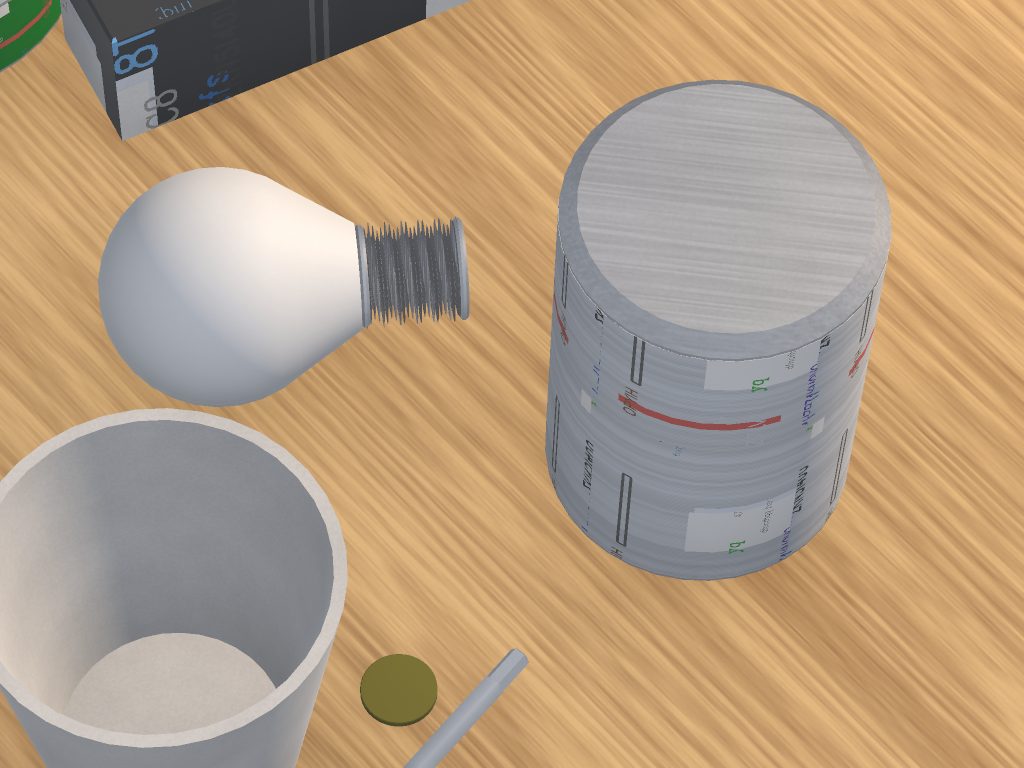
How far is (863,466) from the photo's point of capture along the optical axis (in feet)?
3.20

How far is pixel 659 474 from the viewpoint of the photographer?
2.999 feet

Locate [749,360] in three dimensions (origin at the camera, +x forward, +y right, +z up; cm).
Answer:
(86.8, 5.2, 0.5)

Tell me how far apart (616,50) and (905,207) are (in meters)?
0.09

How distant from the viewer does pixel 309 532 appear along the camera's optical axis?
88.3 cm

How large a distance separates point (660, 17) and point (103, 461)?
0.757 ft

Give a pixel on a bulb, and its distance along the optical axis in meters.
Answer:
(258, 283), 0.938 meters

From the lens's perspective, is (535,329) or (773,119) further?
(535,329)

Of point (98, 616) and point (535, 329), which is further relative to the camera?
point (535, 329)

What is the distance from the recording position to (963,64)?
1.04 m

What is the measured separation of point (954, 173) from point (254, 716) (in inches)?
10.70

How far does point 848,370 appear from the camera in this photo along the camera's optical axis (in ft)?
2.94

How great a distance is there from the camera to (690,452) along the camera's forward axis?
902mm

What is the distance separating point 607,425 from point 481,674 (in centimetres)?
7.5

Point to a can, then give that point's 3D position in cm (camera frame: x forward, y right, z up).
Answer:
(712, 326), at (86.6, 4.3, 1.2)

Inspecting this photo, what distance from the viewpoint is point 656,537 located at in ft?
3.08

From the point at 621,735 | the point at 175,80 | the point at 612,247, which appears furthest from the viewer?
the point at 175,80

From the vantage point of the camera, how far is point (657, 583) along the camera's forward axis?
0.96 meters

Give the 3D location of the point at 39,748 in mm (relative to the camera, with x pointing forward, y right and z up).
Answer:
(883, -104, -80)
